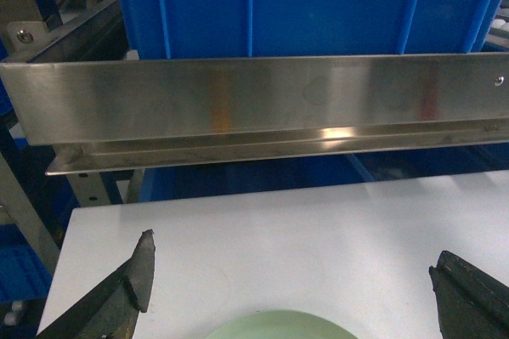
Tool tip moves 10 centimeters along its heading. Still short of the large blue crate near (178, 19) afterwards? Yes
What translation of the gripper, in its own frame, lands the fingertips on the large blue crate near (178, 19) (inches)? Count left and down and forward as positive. (+2.9, -2.0, +9.1)
